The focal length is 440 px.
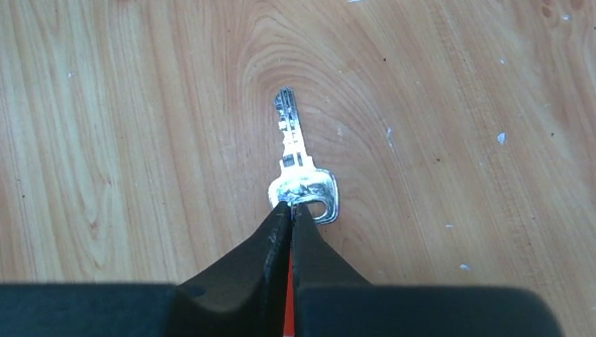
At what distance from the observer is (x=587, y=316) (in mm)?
143

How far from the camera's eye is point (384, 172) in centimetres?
15.7

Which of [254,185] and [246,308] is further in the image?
[254,185]

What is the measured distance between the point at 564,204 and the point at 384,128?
0.220 ft

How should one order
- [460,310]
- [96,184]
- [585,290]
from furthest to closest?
[96,184] > [585,290] > [460,310]

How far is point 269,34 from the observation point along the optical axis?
0.17 metres

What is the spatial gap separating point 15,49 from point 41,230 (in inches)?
3.05

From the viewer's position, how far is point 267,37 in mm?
169

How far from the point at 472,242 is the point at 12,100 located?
18.9 centimetres

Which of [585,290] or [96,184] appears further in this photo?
[96,184]

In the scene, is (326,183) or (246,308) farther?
(326,183)

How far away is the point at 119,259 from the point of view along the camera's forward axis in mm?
166

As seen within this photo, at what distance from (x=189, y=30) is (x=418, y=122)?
0.10 m

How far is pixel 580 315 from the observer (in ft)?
0.47

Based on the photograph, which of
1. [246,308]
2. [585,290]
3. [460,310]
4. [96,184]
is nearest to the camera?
[460,310]

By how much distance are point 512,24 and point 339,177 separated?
8.5 cm

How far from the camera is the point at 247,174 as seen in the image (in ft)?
0.54

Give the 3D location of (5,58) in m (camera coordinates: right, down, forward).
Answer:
(-0.123, -0.047, 0.183)

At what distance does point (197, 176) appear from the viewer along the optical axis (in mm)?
166

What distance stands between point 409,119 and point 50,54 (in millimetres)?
149

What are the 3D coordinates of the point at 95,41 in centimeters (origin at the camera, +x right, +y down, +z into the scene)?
(-8.3, -5.2, 17.9)

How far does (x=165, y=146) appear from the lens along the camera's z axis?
0.17 meters

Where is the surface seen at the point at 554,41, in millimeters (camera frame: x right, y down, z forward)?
(94, -46, 154)
